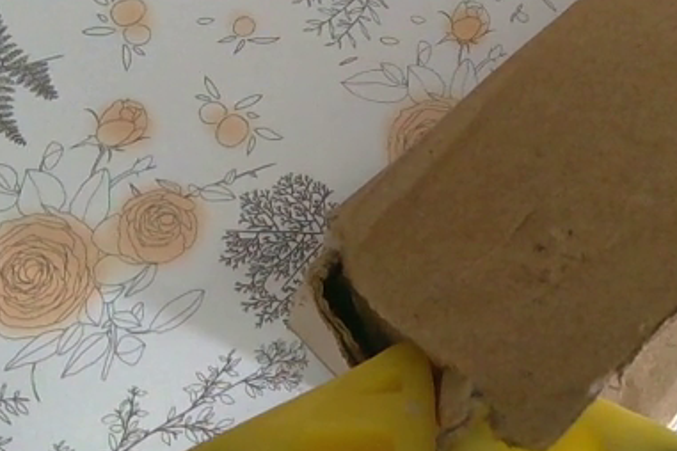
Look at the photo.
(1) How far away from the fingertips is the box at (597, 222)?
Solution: 3.5cm.
